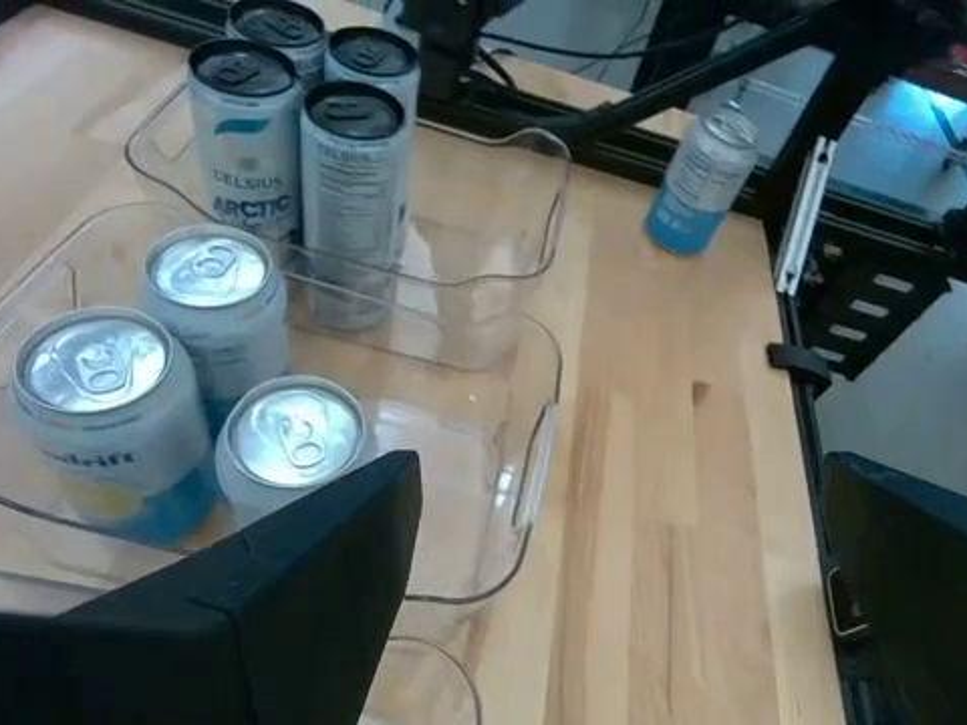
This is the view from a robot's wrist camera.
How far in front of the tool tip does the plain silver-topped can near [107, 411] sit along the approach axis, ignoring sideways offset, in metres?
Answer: 0.138 metres in the pointing direction.
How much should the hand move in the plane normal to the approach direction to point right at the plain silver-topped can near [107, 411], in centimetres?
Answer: It's 19.4 centimetres left and 4.8 centimetres down in the gripper's frame.
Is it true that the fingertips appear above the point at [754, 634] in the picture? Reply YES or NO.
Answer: YES.
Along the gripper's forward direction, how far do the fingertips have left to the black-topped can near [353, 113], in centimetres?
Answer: About 29.1 centimetres along the axis.
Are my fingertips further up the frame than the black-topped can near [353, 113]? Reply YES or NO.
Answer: NO.
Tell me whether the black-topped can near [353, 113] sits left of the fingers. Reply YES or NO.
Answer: YES.
